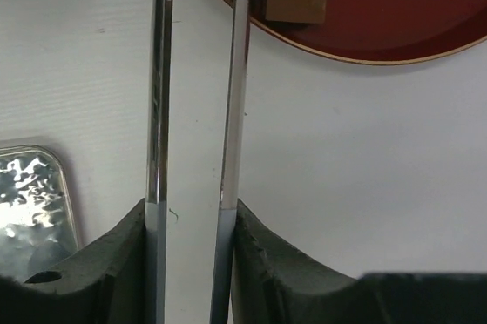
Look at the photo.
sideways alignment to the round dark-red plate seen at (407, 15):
13.9cm right
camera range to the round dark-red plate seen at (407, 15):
24.1cm
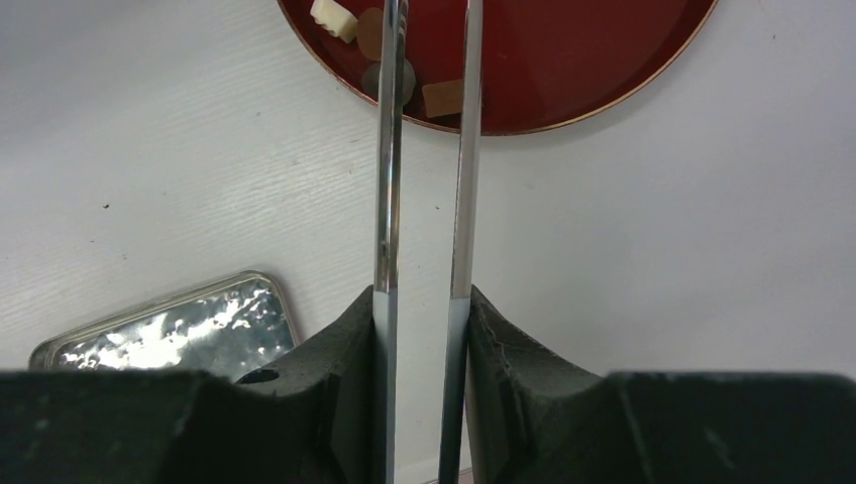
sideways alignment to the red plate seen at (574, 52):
10.0cm right
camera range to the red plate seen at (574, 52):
28.7cm
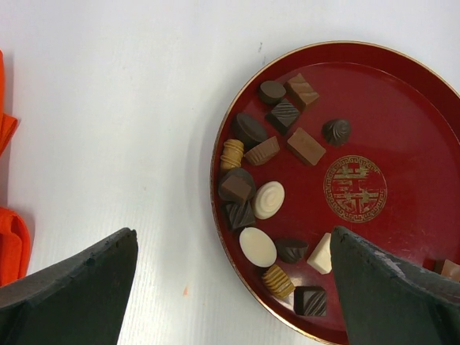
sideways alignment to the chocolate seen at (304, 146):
7.0cm right
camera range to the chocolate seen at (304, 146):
33.6cm
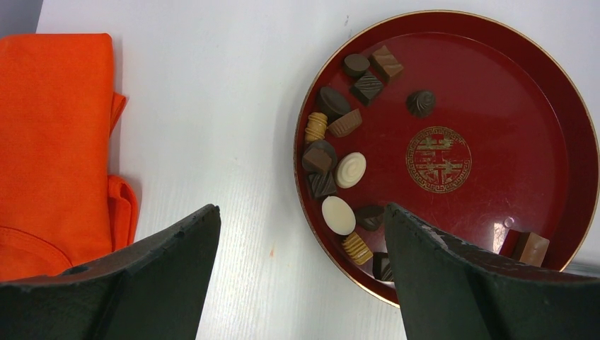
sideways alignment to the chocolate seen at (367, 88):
6.7cm right
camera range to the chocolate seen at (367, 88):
31.0cm
